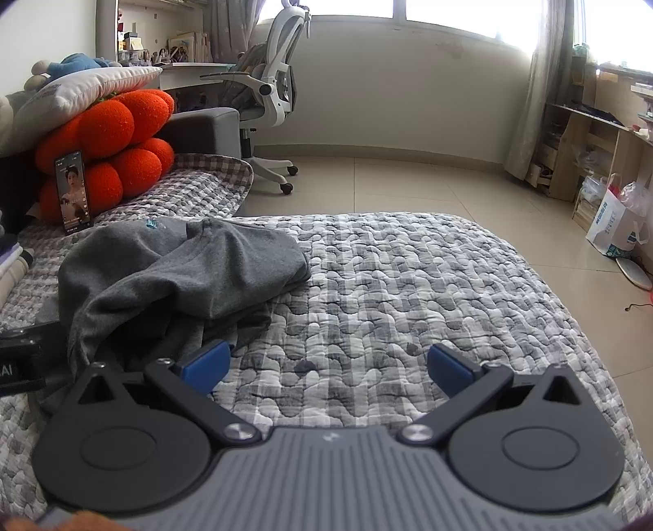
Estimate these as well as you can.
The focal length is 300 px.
(1) what depth is the surface at (520,239) at
Tell me briefly.
Solution: Close to 123.9 cm.
(2) What's the distance to the surface at (256,298) from the camera position? Tell me briefly.
Solution: 24.2 cm or so.
(3) Check whether the surface at (118,274) lies at a greater depth than the surface at (588,295).
Solution: No.
(4) Say which is nearer to the lens: the surface at (546,222) or the surface at (227,231). Answer in a sentence.
Solution: It's the surface at (227,231).
(5) What's the distance to the surface at (274,161) from the camera position? Tell me briefly.
Solution: Maybe 165.8 cm.
